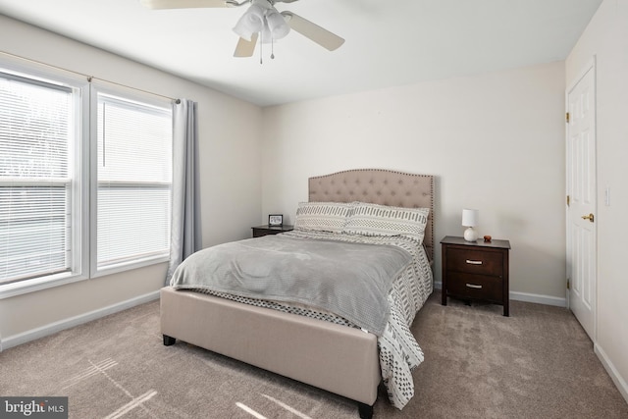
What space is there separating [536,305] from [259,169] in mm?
3811

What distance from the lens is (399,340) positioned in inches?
67.1

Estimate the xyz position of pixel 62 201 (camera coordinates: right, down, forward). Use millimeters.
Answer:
(-2133, -67, 2672)

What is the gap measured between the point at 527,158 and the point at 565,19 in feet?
4.22

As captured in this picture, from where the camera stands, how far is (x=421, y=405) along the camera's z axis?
168 cm

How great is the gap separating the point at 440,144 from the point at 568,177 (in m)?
1.22

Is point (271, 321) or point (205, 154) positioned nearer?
point (271, 321)

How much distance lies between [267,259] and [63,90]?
2303 millimetres

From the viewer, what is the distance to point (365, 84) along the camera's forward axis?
376 cm

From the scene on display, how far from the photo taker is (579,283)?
8.80 ft

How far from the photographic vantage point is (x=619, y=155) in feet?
6.02

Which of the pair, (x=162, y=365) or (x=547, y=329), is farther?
(x=547, y=329)

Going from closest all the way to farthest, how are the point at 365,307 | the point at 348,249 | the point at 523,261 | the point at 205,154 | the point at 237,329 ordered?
the point at 365,307
the point at 237,329
the point at 348,249
the point at 523,261
the point at 205,154

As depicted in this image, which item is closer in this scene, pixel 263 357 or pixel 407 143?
pixel 263 357

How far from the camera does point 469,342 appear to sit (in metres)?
2.36

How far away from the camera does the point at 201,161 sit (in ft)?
12.5

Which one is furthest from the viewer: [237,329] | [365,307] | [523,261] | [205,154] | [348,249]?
[205,154]

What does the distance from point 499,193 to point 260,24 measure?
286cm

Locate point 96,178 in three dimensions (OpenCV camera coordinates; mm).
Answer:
(-1963, -284, 2848)

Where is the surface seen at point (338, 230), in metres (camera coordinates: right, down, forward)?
(0.27, 0.23, 3.49)

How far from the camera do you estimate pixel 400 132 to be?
379cm

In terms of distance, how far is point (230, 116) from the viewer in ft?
13.9

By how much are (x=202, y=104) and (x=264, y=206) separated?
5.62 ft
